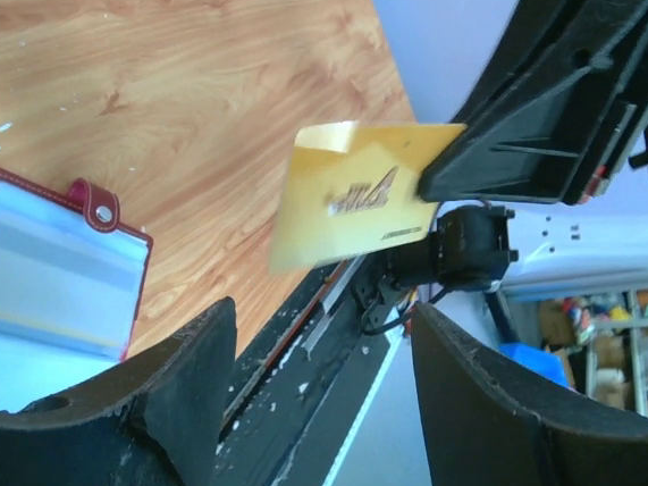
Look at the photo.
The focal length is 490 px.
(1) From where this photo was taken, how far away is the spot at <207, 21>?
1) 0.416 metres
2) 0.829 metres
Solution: 1
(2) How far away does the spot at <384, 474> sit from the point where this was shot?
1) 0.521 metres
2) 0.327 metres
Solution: 1
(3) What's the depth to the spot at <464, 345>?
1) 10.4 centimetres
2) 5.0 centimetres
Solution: 1
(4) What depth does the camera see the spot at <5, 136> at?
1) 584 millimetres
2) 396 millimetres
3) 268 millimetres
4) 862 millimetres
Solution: 3
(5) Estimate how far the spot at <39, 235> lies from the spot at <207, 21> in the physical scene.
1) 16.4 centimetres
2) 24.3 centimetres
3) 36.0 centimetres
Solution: 2
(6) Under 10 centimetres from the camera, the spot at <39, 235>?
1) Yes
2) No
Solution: 2
